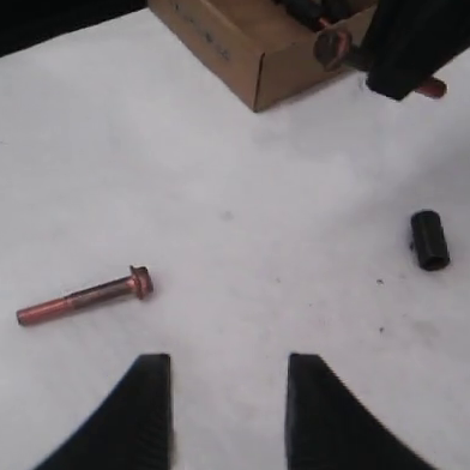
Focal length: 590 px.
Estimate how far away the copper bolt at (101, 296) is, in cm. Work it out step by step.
Actual size ≈ 7.1 cm
Endpoints: (26, 326), (150, 277)
Apparent size = √((150 − 26)² + (326 − 277)²) = 133 px
Depth = focal length × actual size ÷ apparent size = 590 × 7.1 ÷ 133 = 31.5 cm
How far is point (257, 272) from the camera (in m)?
0.351
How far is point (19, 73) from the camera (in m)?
0.441
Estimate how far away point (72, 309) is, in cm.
32.3
